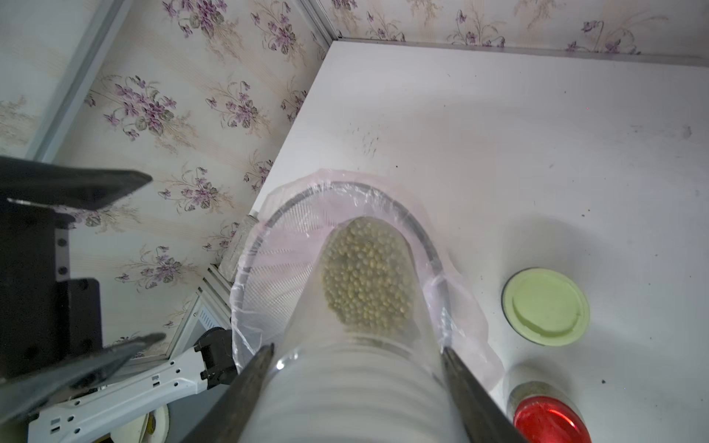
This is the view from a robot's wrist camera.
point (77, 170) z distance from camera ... 169 millimeters.
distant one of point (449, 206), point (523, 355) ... Point (449, 206).
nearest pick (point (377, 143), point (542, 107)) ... Point (542, 107).
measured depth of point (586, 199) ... 378 millimeters.
